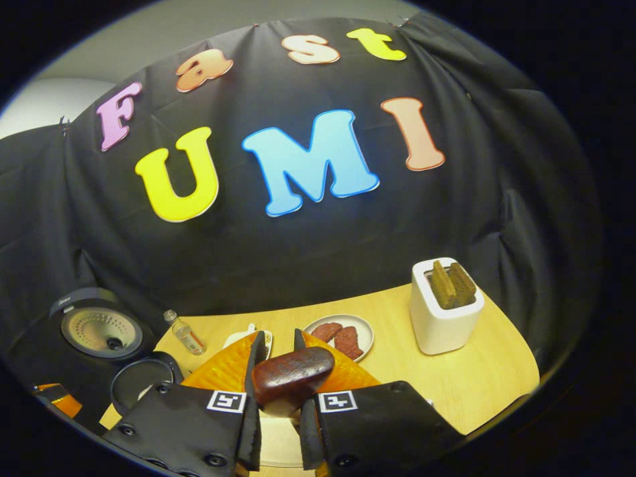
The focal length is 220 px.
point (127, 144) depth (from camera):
19.3 inches.
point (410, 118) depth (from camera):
22.8 inches.
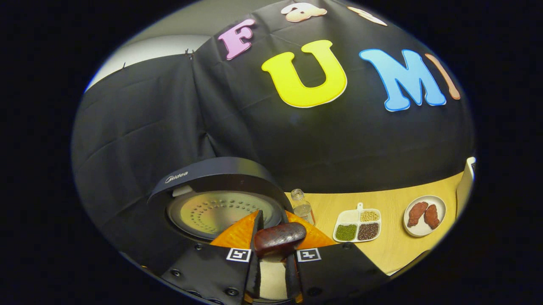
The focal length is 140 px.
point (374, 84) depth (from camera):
12.3 inches.
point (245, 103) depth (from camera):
24.2 inches.
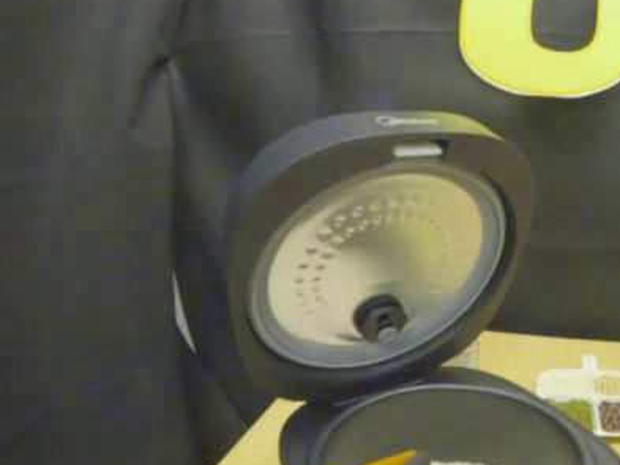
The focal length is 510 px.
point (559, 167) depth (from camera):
29.4 inches.
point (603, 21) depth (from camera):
25.7 inches.
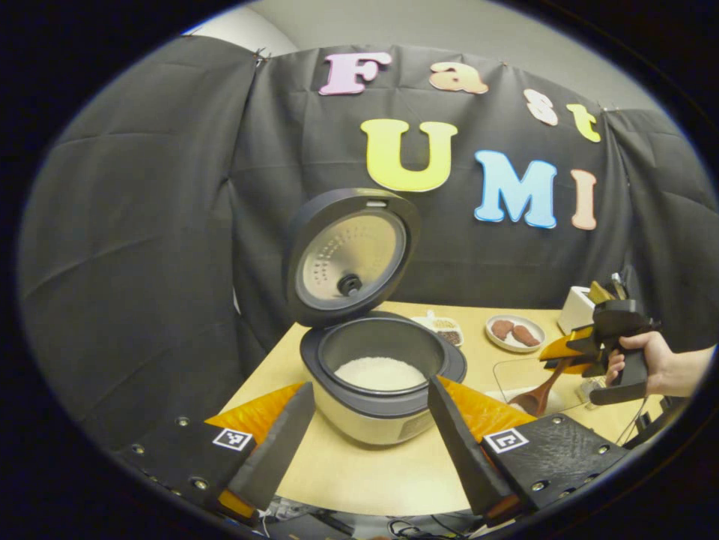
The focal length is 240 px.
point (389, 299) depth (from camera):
37.5 inches.
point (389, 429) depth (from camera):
11.0 inches.
